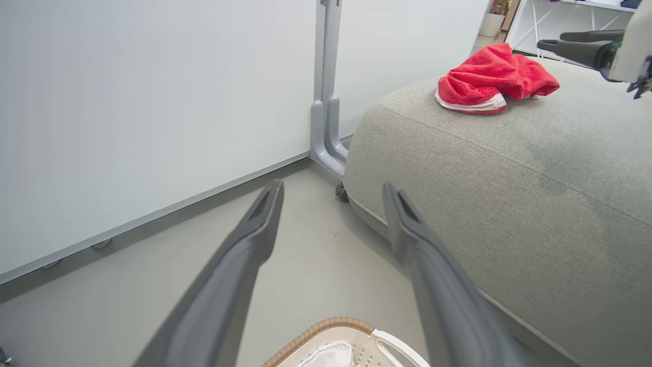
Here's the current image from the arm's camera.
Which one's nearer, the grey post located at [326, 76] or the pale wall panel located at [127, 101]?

Closer: the pale wall panel

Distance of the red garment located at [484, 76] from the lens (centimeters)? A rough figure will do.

Around 38 cm.

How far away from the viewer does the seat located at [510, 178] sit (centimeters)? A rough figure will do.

The depth is 33 cm.

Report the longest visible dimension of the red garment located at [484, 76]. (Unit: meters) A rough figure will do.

My estimate is 0.19 m.

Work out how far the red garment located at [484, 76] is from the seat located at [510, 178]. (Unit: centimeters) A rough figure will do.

Roughly 17 cm.

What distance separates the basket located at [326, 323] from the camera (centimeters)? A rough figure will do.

Around 31 cm.

